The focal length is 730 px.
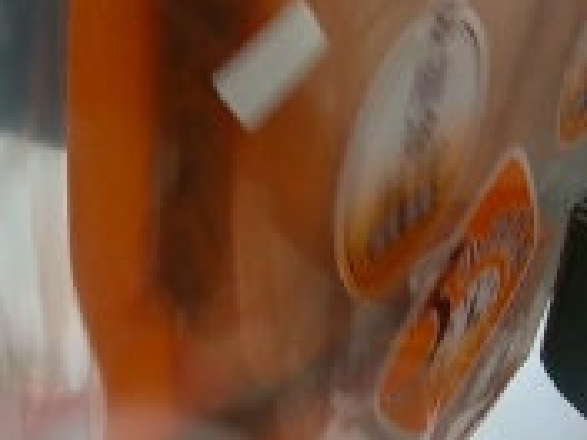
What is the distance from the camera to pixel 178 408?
0.061 m

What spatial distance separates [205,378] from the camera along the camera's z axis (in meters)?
0.061

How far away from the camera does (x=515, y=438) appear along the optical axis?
376 mm

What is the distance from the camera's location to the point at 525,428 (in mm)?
386

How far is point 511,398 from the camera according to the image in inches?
16.16

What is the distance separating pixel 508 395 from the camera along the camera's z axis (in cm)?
41.2

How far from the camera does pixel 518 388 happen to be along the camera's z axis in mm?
422

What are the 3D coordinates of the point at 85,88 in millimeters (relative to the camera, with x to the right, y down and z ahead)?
(-14, -9, 48)

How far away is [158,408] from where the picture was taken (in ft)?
0.199

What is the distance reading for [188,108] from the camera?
5.5 centimetres
